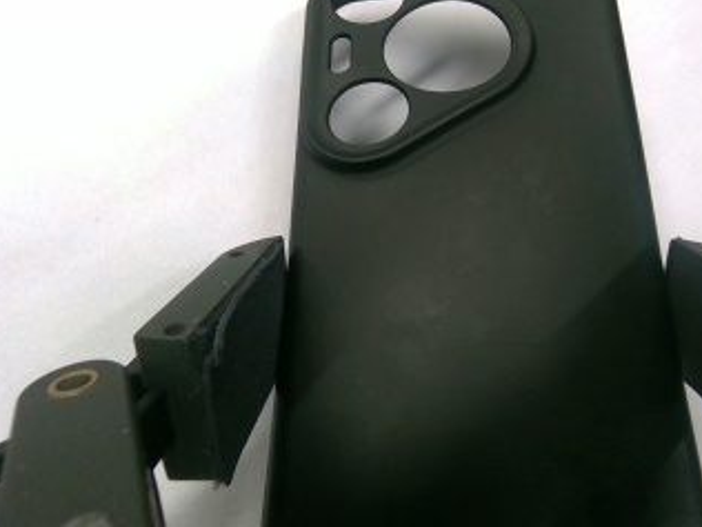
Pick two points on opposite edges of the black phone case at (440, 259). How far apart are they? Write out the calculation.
True size ≈ 7.0 cm
Opposite edges: (290, 260), (659, 258)
Apparent size = sqrt((659 - 290)^2 + (260 - 258)^2) = 369 px
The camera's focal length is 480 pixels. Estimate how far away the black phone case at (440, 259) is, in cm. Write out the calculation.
Distance = focal length * true size / apparent size = 480 * 7.0 / 369 = 9.1 cm
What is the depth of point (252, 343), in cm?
7.8
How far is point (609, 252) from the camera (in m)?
0.091
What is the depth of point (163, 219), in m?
0.112
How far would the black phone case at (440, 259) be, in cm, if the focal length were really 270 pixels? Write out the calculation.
Distance = focal length * true size / apparent size = 270 * 7.0 / 369 = 5.1 cm
